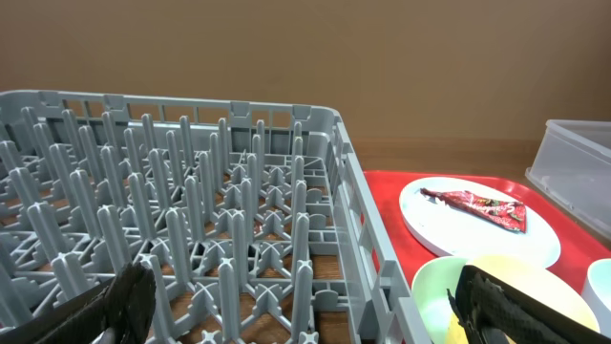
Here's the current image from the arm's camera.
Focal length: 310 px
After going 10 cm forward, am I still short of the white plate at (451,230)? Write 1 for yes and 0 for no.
1
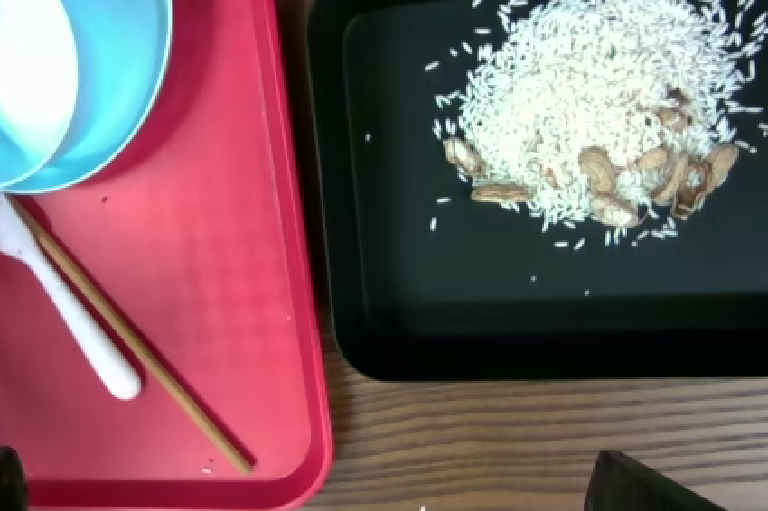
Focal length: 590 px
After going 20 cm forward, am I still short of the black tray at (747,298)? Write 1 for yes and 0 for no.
0
